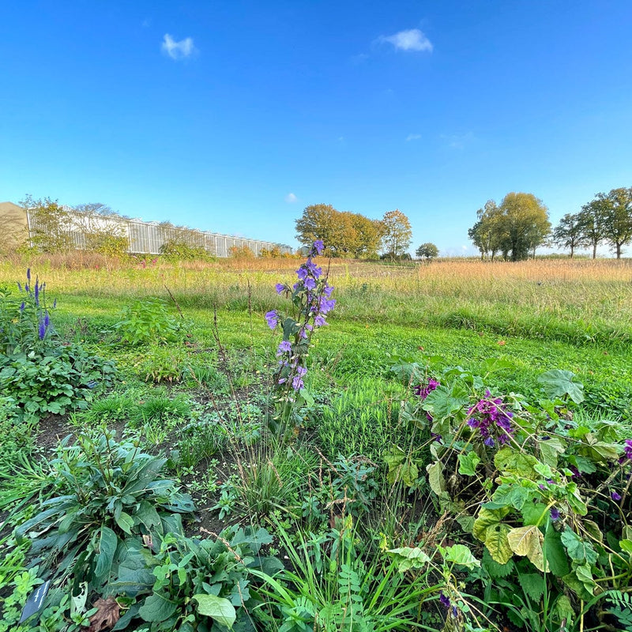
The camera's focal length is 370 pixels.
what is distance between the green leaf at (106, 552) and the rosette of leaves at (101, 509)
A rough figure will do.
The distance is about 12 cm.
